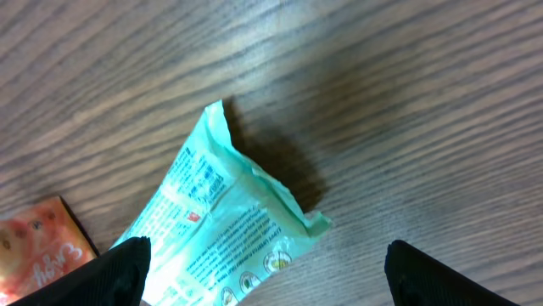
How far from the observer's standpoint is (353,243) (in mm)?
150

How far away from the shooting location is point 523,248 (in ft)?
0.455

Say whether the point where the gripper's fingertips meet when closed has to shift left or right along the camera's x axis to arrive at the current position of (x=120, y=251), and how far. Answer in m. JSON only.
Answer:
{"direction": "left", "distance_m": 0.043}

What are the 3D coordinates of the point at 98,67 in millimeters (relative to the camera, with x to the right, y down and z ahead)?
(-85, -42, 137)

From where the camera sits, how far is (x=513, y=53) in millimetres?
113

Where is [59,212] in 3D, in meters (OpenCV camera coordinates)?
(-0.123, 0.036, 0.160)

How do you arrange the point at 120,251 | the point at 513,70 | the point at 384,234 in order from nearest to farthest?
the point at 120,251
the point at 513,70
the point at 384,234

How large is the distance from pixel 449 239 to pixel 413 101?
7.6 centimetres

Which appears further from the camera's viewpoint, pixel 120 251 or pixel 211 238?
pixel 211 238

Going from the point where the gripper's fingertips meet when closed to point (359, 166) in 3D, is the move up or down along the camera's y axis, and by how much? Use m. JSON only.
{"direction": "up", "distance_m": 0.028}

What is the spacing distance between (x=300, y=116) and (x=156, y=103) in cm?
7.3

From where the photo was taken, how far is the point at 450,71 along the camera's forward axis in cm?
11.8

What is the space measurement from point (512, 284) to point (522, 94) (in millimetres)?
101

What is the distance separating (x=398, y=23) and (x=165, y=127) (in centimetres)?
11.9

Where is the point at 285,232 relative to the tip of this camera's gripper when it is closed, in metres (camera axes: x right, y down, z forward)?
(0.007, 0.000, 0.025)

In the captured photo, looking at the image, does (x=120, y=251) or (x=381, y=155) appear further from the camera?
(x=381, y=155)

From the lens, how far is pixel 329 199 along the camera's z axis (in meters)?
0.144

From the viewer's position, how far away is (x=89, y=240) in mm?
173

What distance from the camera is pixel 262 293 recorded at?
0.554 ft

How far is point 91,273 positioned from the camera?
0.067 m

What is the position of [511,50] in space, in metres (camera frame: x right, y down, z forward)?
(0.100, -0.042, 0.113)

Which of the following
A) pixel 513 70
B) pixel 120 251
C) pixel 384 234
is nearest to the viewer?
pixel 120 251

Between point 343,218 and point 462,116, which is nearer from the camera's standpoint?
point 462,116

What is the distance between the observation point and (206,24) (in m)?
0.124

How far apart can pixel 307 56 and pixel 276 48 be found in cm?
1.5

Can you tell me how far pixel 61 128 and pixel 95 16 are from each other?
0.064 meters

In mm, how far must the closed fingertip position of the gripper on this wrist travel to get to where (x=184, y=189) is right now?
57
